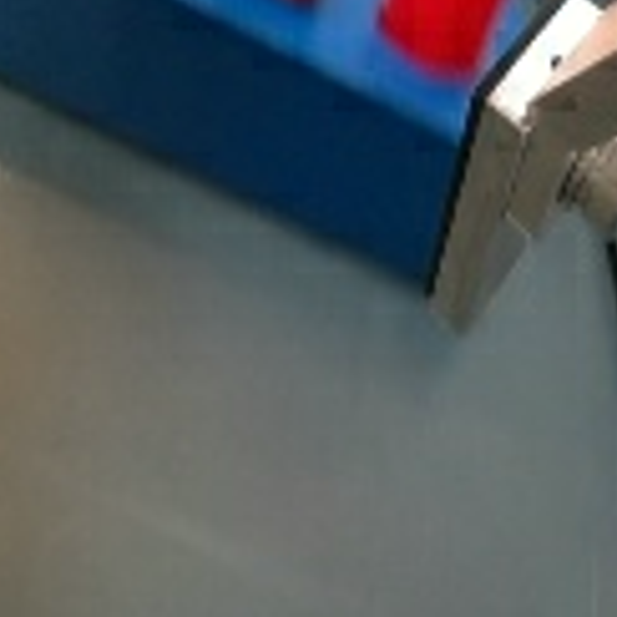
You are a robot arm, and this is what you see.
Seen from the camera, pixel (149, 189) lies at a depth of 27 cm.
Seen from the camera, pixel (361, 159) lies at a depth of 27 cm.
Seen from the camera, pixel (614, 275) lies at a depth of 35 cm.
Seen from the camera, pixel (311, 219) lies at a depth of 29 cm.
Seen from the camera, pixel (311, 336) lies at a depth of 26 cm.
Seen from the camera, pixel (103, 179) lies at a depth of 27 cm.
